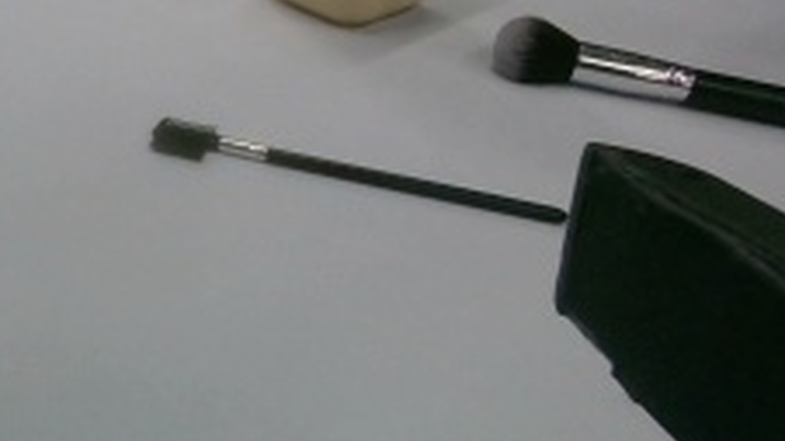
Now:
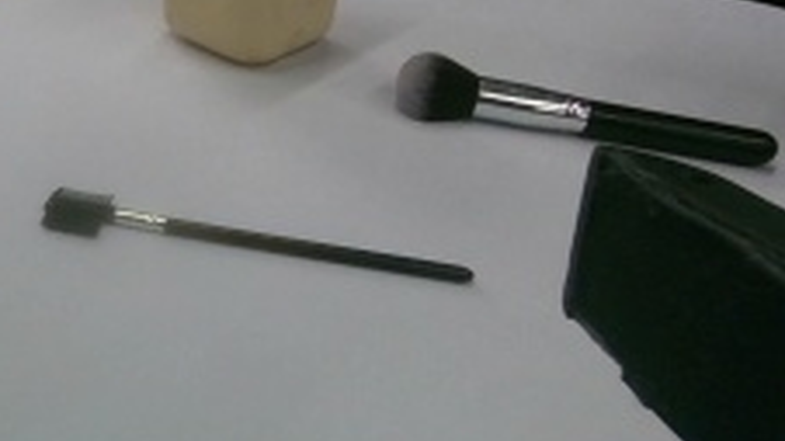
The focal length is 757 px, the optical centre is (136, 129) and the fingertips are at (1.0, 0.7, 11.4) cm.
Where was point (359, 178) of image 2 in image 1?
[454, 129]
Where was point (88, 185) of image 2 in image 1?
[192, 116]
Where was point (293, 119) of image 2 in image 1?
[389, 75]
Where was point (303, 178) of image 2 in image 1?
[399, 125]
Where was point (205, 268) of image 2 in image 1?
[303, 198]
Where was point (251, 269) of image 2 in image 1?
[349, 197]
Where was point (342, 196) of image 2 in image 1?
[437, 142]
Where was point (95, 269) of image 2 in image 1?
[199, 188]
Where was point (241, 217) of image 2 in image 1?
[339, 152]
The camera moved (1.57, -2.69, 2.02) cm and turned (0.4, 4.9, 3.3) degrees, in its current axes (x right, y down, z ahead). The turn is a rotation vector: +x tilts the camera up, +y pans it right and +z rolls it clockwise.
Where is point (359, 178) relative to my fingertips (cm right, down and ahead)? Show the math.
Match in image 1: (454, 129)
Lens distortion: small
Without the rotation = (454, 129) rotated by (-0.4, -4.9, -3.3) degrees = (380, 118)
Parallax in y = 118 - 178 = -60 px
Pixels from centre = 118 - 129 = -11 px
Depth = (focal length × move down - pixels from centre × move ahead) / parallax = (757 × (-2.69) - (-11) × 2.02) / (-60) = (-2036.33 - (-22.22)) / (-60) = -2014.11 / (-60) = 33.6 cm
Right of the camera = (x - centre x) × depth / focal length = (359 - 136) × 33.6 / 757 = 9.9 cm
Down from the camera = (y - centre y) × depth / focal length = (178 - 129) × 33.6 / 757 = 2.2 cm
Offset = (right, down, depth) - fingertips = (9.9, 2.2, 33.6) - (1.0, 0.7, 11.4) = (8.9, 1.5, 22.2) cm
Between the fingers? no
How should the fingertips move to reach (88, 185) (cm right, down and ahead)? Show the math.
Match in image 1: (192, 116)
Lens distortion: small
Without the rotation = (192, 116) rotated by (-0.4, -4.9, -3.3) degrees = (127, 120)
Parallax in y = 120 - 185 = -65 px
Pixels from centre = 120 - 129 = -9 px
Depth = (focal length × move down - pixels from centre × move ahead) / parallax = (757 × (-2.69) - (-9) × 2.02) / (-65) = (-2036.33 - (-18.18)) / (-65) = -2018.15 / (-65) = 31.0 cm
Right of the camera = (x - centre x) × depth / focal length = (88 - 136) × 31.0 / 757 = -2.0 cm
Down from the camera = (y - centre y) × depth / focal length = (185 - 129) × 31.0 / 757 = 2.3 cm
Offset = (right, down, depth) - fingertips = (-2.0, 2.3, 31.0) - (1.0, 0.7, 11.4) = (-3.0, 1.6, 19.6) cm
Between the fingers? no
